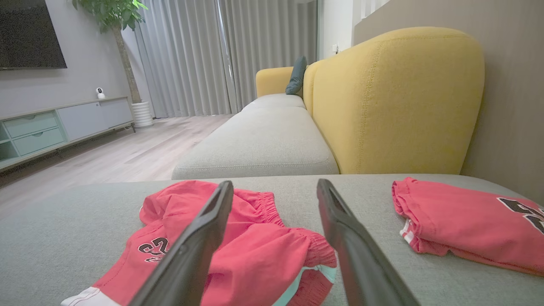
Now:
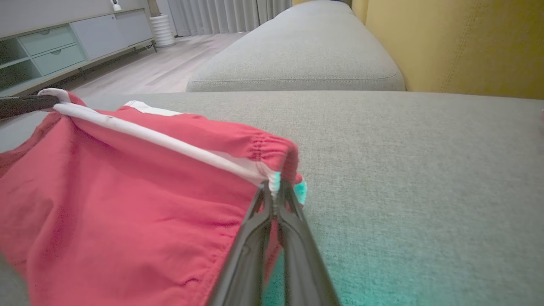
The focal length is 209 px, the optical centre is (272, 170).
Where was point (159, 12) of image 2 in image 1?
[140, 99]
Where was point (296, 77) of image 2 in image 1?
[259, 164]
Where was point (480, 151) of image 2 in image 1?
[353, 213]
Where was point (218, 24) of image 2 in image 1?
[194, 109]
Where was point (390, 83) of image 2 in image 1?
[325, 165]
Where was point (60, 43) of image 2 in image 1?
[43, 126]
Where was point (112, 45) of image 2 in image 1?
[93, 127]
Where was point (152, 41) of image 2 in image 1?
[131, 123]
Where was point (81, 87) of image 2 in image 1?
[56, 166]
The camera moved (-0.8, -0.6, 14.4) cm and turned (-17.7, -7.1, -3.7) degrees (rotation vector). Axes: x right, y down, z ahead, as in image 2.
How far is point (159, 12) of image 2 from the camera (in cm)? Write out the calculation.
In image 1: (140, 99)
Lens distortion: small
Without the rotation = (140, 99) rotated by (17.7, 7.1, 3.7) degrees = (162, 15)
Parallax in x = 162 - 159 = 3 px, too small to triangulate
Depth by eye ~ 280.2 cm
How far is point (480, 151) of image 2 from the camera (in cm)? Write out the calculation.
In image 1: (353, 213)
Lens distortion: too large to triangulate
Depth by eye ~ 16.3 cm
